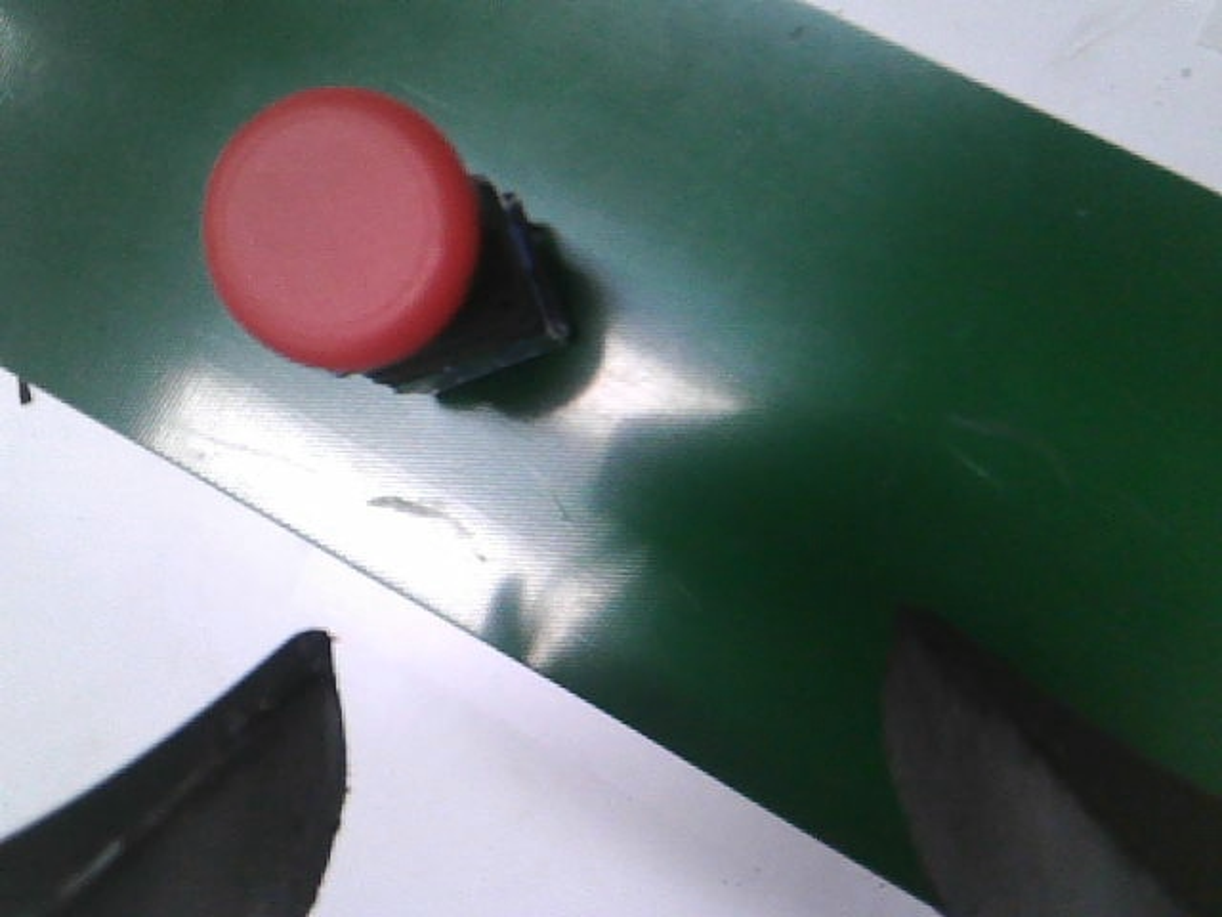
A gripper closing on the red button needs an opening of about 37 mm.
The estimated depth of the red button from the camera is 124 mm.
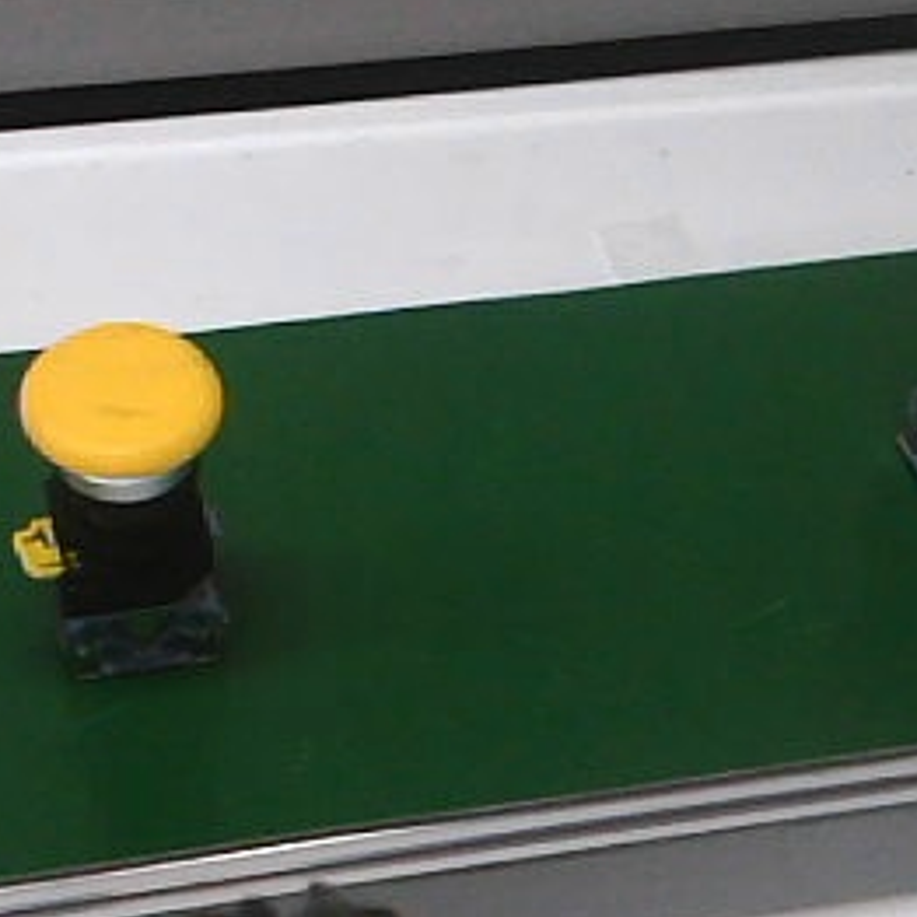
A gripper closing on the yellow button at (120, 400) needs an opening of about 38 mm.
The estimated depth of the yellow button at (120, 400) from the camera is 324 mm.
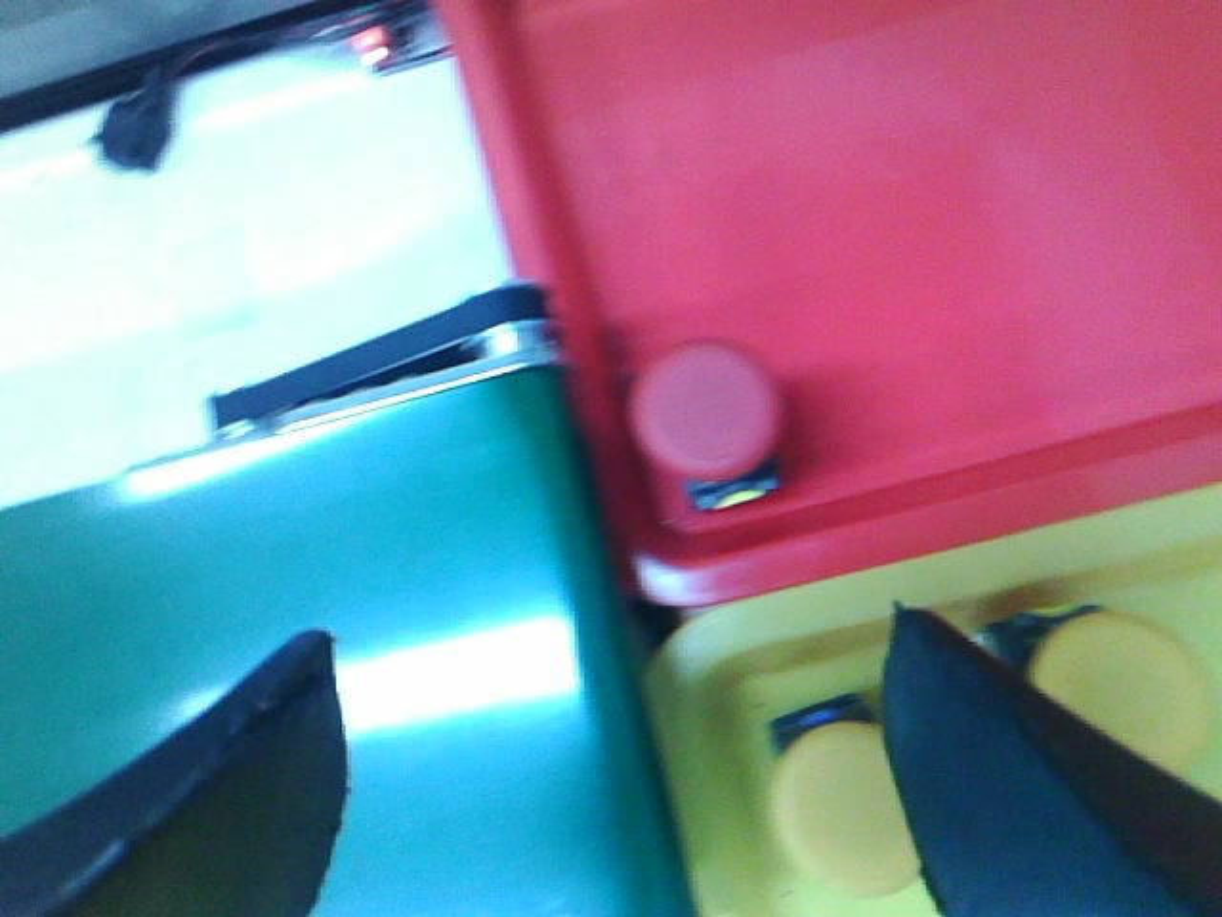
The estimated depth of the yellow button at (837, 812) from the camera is 208 mm.
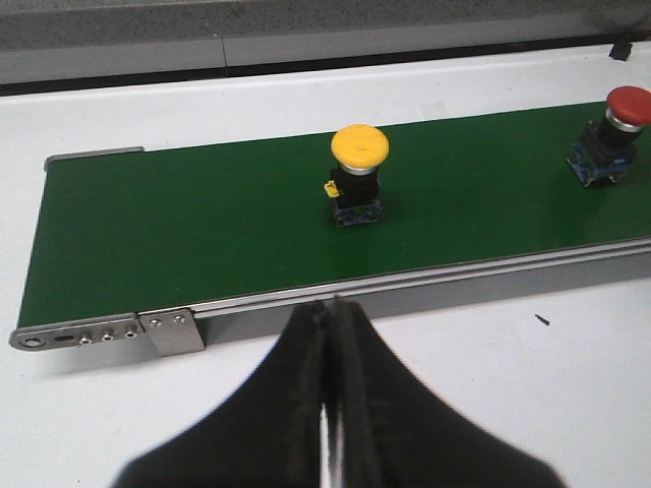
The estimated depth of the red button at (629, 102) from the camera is 360 mm.
